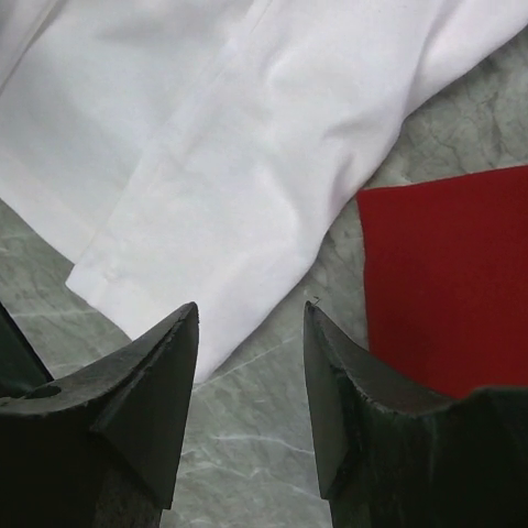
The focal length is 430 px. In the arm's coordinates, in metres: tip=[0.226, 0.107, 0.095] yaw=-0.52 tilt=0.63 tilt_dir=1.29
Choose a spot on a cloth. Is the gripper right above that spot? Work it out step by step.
Cloth: at (183, 143)
Where the gripper would land: (282, 255)
Error right in the image ~ -0.053 m
Error up in the image ~ 0.057 m
Image right, in the arm's axes = (cos(yaw), sin(yaw)) = (cos(-0.52), sin(-0.52)) = (0.868, -0.497)
Image up, in the arm's axes = (-sin(yaw), cos(yaw)) = (0.497, 0.868)
Move = error right * image right + error up * image up = -0.053 * (0.868, -0.497) + 0.057 * (0.497, 0.868) = (-0.018, 0.076) m
Goal = tip + move = (0.226, 0.107) + (-0.018, 0.076) = (0.208, 0.183) m
Length of the move = sqrt((-0.018)**2 + 0.076**2) = 0.078 m
Lined up (within 0.02 m)? 0.078 >= 0.02, so no
